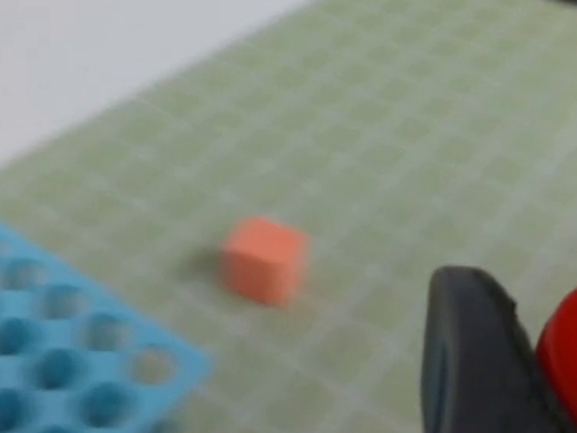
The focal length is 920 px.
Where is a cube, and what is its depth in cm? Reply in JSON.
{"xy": [263, 254], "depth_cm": 55.0}
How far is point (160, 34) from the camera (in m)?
0.733
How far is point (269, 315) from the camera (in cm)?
55.0
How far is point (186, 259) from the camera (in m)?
0.589
